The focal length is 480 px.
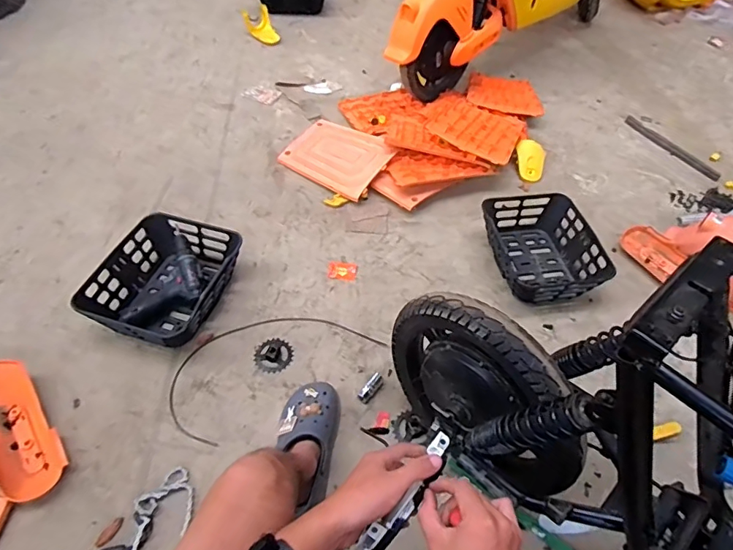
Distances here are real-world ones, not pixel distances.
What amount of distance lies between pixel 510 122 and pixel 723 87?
1.14 m

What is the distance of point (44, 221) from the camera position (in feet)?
4.43

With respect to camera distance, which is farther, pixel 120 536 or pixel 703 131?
pixel 703 131

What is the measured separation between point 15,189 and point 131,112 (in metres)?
0.46

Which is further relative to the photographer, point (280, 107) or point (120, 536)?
point (280, 107)

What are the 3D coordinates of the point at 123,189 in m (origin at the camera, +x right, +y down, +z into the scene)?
(-0.717, -0.252, 1.448)

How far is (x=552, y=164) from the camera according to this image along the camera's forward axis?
5.293 ft

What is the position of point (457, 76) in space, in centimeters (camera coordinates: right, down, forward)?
(34.8, -75.8, 181.5)

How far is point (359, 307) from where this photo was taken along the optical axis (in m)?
1.21

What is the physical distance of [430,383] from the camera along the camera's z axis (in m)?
0.86

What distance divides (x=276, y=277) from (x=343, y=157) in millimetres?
476

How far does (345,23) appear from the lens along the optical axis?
7.290 feet

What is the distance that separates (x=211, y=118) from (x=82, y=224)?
0.57 m

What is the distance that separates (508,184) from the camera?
1511 millimetres

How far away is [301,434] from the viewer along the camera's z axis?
0.91 metres

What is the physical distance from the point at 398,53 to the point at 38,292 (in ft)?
4.16

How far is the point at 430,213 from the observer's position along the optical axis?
4.686 ft

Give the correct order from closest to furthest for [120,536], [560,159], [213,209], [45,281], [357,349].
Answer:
[120,536] → [357,349] → [45,281] → [213,209] → [560,159]

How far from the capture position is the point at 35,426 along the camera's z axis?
973mm

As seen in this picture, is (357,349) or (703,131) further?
(703,131)

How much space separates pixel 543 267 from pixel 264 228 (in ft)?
2.57

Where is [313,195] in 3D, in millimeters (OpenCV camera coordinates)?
(-158, -239, 1451)

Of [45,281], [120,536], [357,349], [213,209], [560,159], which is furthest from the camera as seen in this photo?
[560,159]
